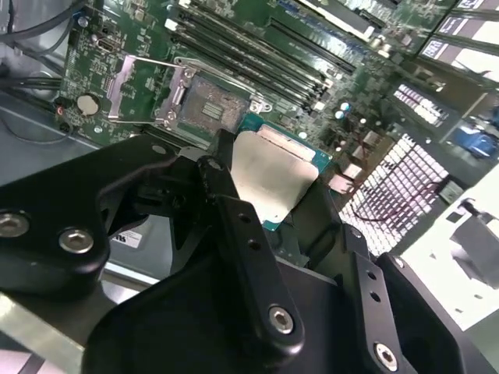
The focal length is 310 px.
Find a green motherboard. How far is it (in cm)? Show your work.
Location: (181, 69)
Endpoints: (63, 78), (400, 78)
Size in the image = 400 - 63 = 337 px
Real size ≈ 32.4 cm
Depth = focal length · real size / size in the image = 310 · 32.4 / 337 = 29.8 cm
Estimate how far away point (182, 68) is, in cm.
28.2
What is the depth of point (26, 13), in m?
0.28
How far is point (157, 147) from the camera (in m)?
0.11
